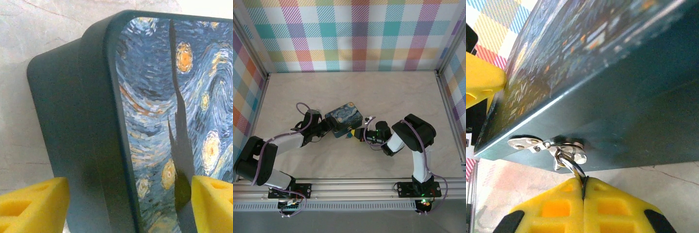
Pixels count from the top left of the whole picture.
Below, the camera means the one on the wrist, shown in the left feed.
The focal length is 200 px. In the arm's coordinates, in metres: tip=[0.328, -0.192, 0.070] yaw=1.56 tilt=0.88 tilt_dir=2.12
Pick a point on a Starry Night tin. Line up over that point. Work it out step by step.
Starry Night tin: at (190, 91)
Where the gripper would land: (128, 187)
Error right in the image: about 0.016 m
Error up in the image: about 0.044 m
Image right, in the arm's axes = (cos(yaw), sin(yaw)) = (cos(1.56), sin(1.56)) = (0.011, 1.000)
Image up, in the arm's axes = (-sin(yaw), cos(yaw)) = (-1.000, 0.011)
Move = error right * image right + error up * image up = 0.016 * (0.011, 1.000) + 0.044 * (-1.000, 0.011) = (-0.044, 0.016) m
Goal = tip + move = (0.328, -0.192) + (-0.044, 0.016) = (0.284, -0.176) m
Length of the move = sqrt((-0.044)^2 + 0.016^2) = 0.047 m
Already lined up (within 0.02 m)? 0.047 >= 0.02, so no
